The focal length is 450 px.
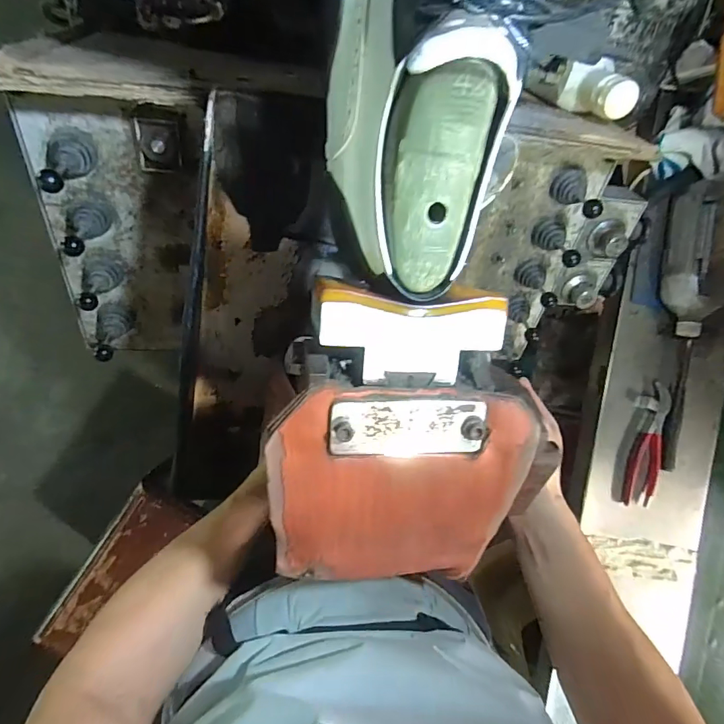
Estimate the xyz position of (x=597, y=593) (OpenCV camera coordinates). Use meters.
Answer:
(0.199, 0.196, 0.384)

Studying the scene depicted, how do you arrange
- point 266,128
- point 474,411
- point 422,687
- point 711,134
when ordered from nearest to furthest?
point 474,411, point 422,687, point 266,128, point 711,134

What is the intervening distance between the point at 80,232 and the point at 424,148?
42.3cm

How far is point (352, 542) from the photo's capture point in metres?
0.274

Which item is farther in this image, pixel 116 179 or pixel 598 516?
pixel 598 516

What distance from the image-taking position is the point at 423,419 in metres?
0.240

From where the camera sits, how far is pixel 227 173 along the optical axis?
0.410 m

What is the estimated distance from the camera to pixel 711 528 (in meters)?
0.791

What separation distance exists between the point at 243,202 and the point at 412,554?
34.5 centimetres

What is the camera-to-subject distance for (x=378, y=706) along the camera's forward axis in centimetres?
24.0

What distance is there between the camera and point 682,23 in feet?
2.192

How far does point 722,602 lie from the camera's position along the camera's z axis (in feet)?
2.670

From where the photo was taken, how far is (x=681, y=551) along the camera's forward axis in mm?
760

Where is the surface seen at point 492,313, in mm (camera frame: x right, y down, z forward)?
(70, -26, 245)

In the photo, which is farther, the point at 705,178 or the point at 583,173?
the point at 705,178

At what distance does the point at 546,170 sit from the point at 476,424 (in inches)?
17.21

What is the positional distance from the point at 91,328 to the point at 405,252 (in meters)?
0.551

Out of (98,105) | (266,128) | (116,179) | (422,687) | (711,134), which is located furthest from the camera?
(711,134)

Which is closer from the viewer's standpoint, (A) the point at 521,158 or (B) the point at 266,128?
(B) the point at 266,128

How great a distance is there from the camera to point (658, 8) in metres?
0.650

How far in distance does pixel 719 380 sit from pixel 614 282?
0.272 metres

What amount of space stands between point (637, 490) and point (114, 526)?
3.161ft

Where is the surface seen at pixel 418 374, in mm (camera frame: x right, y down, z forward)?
(30, 7, 246)
